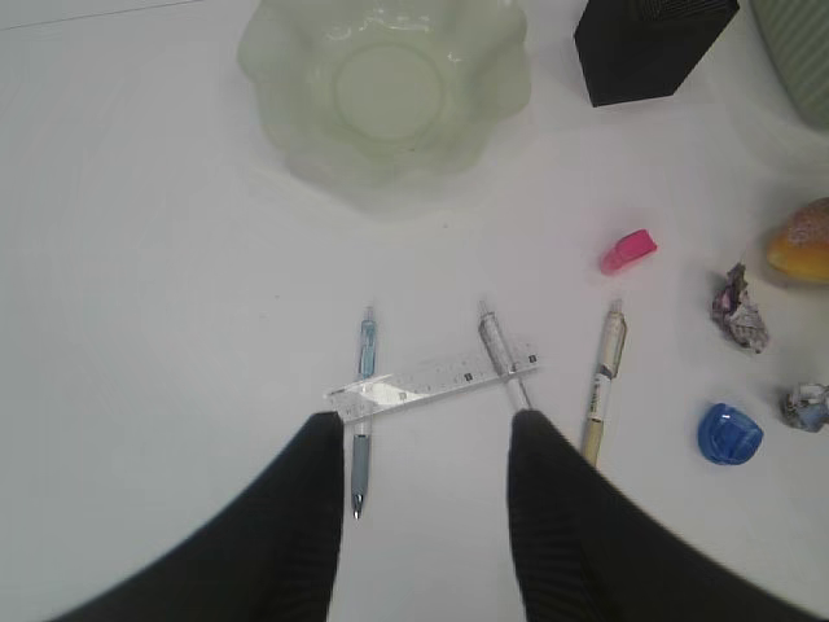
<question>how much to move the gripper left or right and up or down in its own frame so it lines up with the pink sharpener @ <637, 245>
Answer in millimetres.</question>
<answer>Right: 159 millimetres, then down: 65 millimetres.</answer>
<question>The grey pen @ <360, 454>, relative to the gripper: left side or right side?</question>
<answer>Left.</answer>
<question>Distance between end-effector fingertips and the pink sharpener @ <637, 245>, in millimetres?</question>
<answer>390 millimetres.</answer>
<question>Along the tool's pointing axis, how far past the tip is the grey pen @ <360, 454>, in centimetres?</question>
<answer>27.5 centimetres.</answer>
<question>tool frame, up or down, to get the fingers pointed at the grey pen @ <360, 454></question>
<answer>Down.</answer>
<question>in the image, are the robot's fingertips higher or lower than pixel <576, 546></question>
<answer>Higher.</answer>
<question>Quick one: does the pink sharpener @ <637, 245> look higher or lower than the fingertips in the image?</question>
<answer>Higher.</answer>
